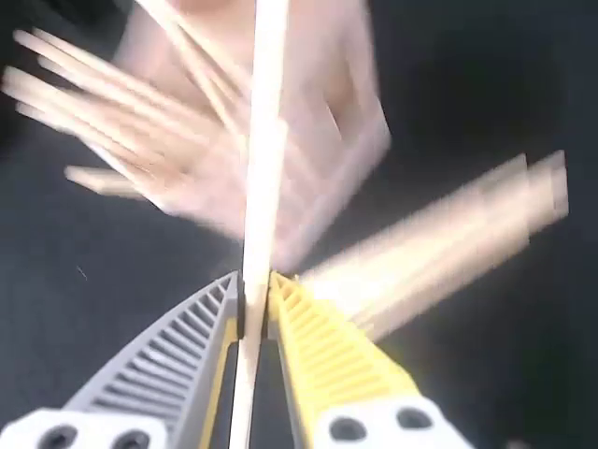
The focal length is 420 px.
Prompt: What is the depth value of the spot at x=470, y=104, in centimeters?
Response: 33.4 centimeters

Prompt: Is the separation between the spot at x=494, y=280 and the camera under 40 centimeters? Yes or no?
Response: yes

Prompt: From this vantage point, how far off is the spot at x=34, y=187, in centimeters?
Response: 47.1 centimeters

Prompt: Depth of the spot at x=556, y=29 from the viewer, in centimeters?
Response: 32.7 centimeters

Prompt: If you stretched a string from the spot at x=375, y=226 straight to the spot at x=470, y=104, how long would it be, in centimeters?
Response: 12.1 centimeters

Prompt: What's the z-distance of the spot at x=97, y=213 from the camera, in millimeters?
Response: 429 millimeters

